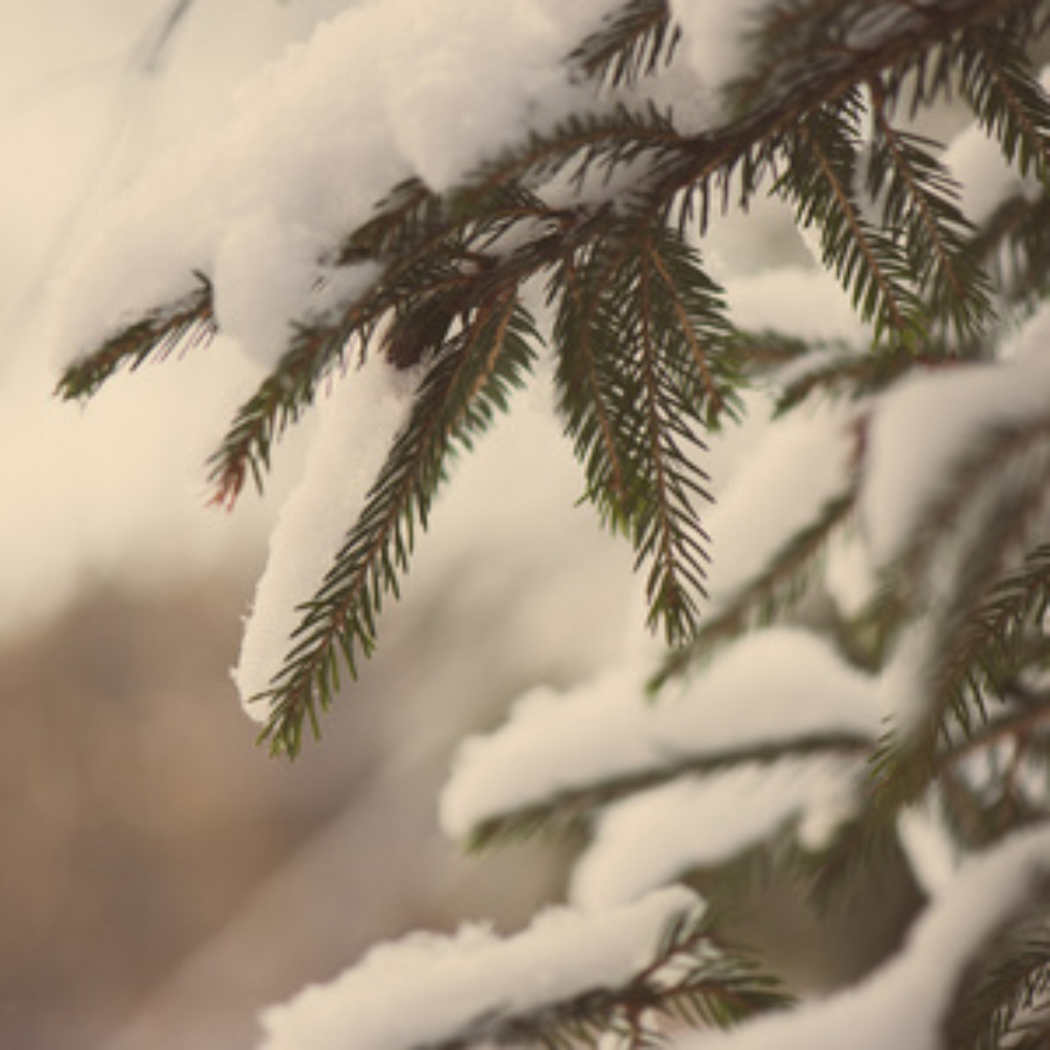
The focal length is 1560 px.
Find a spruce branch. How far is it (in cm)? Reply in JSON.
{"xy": [397, 512], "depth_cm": 33.0}
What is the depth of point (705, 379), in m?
0.34
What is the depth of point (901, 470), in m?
0.23
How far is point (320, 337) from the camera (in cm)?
29.6
